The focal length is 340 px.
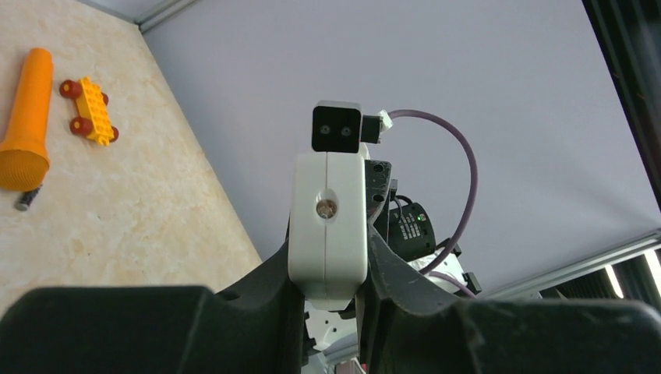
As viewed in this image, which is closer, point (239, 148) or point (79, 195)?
point (79, 195)

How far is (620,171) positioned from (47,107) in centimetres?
112.7

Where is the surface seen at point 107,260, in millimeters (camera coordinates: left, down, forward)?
(314, 101, 458)

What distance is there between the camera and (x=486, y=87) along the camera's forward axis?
796 mm

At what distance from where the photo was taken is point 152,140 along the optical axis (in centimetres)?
66.3

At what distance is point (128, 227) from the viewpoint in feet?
1.695

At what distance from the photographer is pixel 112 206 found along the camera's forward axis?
504 millimetres

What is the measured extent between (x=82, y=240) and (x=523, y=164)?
35.02 inches

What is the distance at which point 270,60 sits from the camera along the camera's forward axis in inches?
32.88

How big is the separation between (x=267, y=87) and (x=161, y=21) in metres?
0.315

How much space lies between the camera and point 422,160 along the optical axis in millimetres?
841

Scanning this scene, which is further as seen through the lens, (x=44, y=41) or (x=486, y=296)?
(x=486, y=296)

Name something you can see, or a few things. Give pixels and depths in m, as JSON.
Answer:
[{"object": "table", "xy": [140, 210], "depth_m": 0.554}, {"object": "remote control", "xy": [327, 227], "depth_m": 0.093}, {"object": "yellow brick car", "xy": [90, 111], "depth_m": 0.507}, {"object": "orange carrot toy", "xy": [27, 109], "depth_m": 0.409}, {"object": "batteries", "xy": [26, 200], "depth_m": 0.386}, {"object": "black motor housing", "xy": [427, 238], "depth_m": 0.332}]

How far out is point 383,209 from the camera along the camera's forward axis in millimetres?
258

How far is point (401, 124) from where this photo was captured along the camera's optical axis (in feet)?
2.717

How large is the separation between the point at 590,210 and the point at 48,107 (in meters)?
1.113

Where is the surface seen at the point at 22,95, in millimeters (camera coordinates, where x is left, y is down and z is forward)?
(395, -115, 420)

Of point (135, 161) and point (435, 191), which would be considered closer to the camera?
point (135, 161)
